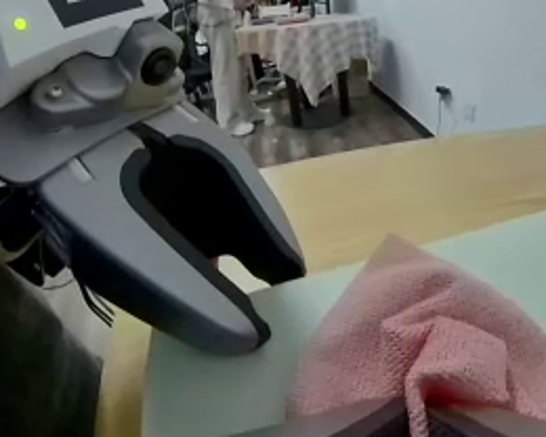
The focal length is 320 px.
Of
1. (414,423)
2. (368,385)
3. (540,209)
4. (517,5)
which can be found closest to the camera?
(414,423)

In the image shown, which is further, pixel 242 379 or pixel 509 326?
pixel 242 379

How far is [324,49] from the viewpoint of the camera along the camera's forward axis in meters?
1.89

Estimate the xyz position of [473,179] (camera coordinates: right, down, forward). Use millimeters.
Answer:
(205, -45, 287)

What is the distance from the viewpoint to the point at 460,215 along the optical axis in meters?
0.25

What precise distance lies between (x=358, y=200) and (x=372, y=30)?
2.13 meters

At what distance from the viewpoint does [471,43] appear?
1172 mm

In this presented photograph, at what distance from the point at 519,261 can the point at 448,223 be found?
121 millimetres

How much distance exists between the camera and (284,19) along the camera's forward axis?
81.16 inches

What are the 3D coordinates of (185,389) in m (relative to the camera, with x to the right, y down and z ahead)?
(-0.042, 0.071, 0.135)

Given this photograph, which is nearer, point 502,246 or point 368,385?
point 368,385

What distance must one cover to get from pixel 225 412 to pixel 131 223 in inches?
3.10

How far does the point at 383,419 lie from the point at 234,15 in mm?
2609

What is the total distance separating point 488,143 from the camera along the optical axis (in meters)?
0.34

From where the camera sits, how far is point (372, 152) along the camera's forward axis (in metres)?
0.38

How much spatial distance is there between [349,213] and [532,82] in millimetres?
1108

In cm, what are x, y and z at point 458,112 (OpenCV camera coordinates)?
(92.9, -59.4, 143.5)

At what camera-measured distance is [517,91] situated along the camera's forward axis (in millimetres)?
928

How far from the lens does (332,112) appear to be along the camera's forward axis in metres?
2.56

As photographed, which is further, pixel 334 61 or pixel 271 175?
pixel 334 61

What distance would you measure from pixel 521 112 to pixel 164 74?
1298 millimetres

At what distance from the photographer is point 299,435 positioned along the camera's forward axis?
79 millimetres

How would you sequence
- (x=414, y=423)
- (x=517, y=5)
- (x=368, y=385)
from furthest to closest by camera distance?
(x=517, y=5) > (x=368, y=385) > (x=414, y=423)
